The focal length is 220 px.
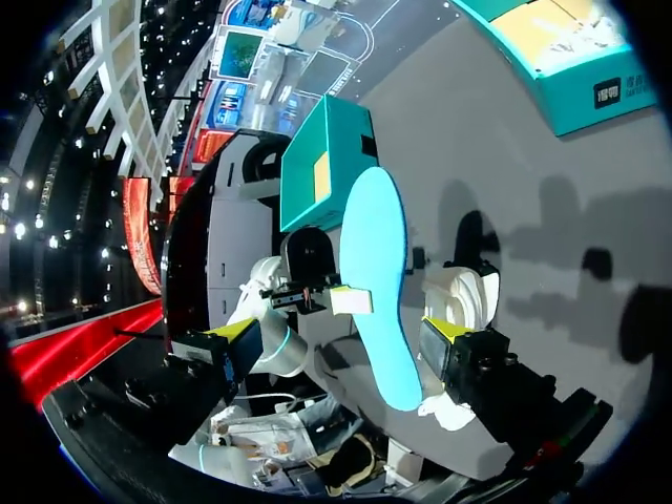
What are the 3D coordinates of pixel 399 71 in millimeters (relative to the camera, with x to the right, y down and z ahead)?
(151, -438, 438)

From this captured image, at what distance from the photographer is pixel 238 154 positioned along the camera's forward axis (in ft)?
8.386

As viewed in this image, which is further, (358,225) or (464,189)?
(464,189)

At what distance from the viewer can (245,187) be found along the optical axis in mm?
784

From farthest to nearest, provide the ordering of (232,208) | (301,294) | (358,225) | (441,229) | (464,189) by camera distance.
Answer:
1. (232,208)
2. (441,229)
3. (464,189)
4. (301,294)
5. (358,225)

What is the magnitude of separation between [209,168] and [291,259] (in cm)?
275.5

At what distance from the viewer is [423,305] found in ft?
1.297

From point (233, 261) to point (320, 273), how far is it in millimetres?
2412

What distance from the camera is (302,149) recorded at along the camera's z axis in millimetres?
739

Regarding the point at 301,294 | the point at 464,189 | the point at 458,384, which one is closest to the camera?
the point at 458,384

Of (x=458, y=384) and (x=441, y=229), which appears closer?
(x=458, y=384)

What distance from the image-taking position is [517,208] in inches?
9.64

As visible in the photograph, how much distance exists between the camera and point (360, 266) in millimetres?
209

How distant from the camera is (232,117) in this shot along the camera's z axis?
5646 millimetres

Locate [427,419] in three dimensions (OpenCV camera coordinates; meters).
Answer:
(0.183, 0.374, 0.331)

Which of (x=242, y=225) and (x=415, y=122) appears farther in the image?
(x=242, y=225)

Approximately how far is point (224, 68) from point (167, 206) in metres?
4.447

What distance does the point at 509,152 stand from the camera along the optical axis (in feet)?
0.808

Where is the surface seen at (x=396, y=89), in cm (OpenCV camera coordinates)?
(14.0, -38.3, 45.5)

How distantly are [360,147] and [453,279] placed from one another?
0.385 metres

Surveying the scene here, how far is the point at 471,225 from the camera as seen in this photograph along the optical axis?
12.42 inches

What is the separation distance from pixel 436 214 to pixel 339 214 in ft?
0.859

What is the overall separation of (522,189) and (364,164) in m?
0.349
